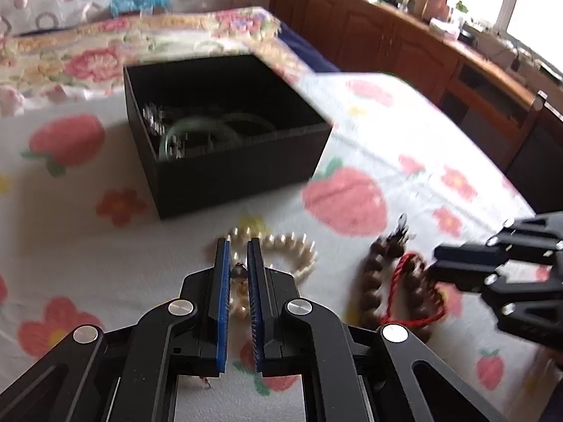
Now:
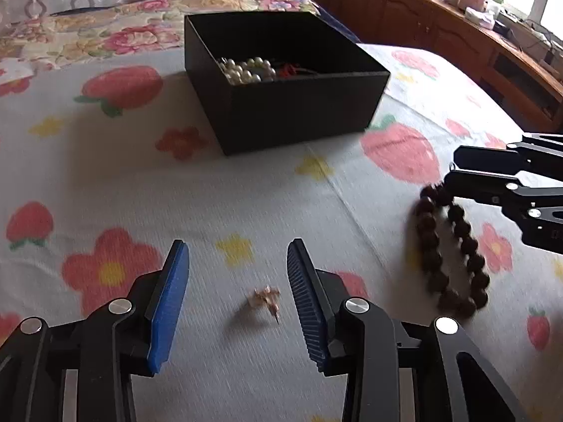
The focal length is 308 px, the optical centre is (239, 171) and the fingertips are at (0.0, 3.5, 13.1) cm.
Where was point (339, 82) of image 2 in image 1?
[275, 144]
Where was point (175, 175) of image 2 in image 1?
[114, 241]
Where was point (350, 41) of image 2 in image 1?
[295, 86]
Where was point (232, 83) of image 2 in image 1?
[158, 159]
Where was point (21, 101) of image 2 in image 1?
out of view
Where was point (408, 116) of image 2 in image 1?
[356, 158]
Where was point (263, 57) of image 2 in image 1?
[206, 104]
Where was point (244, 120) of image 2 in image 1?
[174, 189]
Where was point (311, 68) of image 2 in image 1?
[256, 115]
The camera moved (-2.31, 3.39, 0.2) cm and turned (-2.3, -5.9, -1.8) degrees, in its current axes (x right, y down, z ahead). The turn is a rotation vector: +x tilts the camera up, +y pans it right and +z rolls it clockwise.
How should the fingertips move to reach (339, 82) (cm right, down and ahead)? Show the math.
Match in image 1: (275, 144)
Lens distortion: too large to triangulate
Depth by eye ≈ 18.9 cm
Right of the camera ≈ 6.6 cm
Down from the camera ≈ -5.8 cm
Offset = (right, down, depth) - fingertips = (6.6, -5.8, 18.9) - (0.0, 3.5, 13.1) = (6.6, -9.3, 5.8) cm
If I closed now, would that point be between the fingertips? no
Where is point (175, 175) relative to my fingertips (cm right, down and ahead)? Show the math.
Match in image 1: (114, 241)
Lens distortion: too large to triangulate
Depth by eye ≈ 19.2 cm
Right of the camera = (x - centre x) * depth / focal length = (175 - 239) * 19.2 / 308 = -4.0 cm
Down from the camera = (y - centre y) * depth / focal length = (175 - 171) * 19.2 / 308 = 0.2 cm
Offset = (right, down, depth) - fingertips = (-4.0, 0.2, 19.2) - (0.0, 3.5, 13.1) = (-4.0, -3.3, 6.1) cm
If I closed now, would that point be between the fingertips? no
